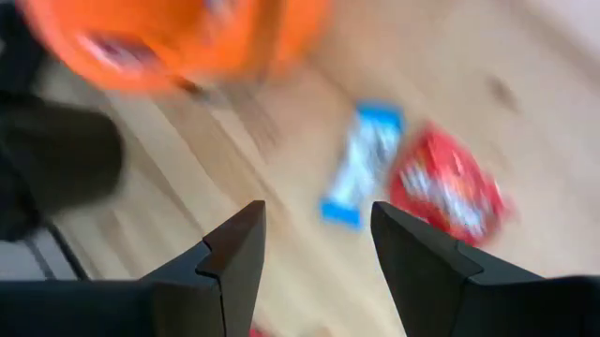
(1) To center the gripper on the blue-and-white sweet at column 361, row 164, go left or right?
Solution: right
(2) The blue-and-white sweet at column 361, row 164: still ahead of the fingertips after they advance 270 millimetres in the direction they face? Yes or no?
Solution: no
